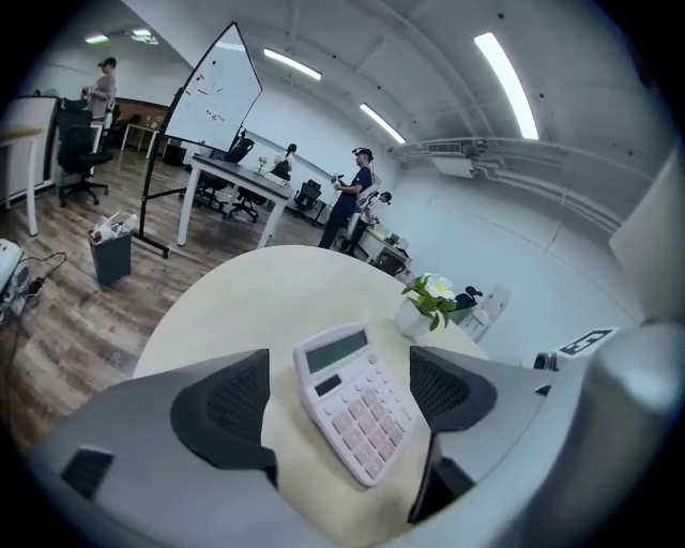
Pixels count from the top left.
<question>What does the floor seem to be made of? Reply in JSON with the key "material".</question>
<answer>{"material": "wood"}</answer>
<question>Estimate the distance between the camera and the calculator located at [358, 401]. Give it in inches.</question>
<answer>Approx. 5.4 in</answer>
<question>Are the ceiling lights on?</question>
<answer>Yes, they're lit.</answer>
<question>8.8 in — is the spot at pixel [351, 365] closer than that to the camera?</question>
<answer>Yes</answer>
<question>please estimate depth for the spot at pixel [475, 154]
Give it in inches.</question>
<answer>Approx. 84.9 in</answer>
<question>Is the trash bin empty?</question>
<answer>No, it's full.</answer>
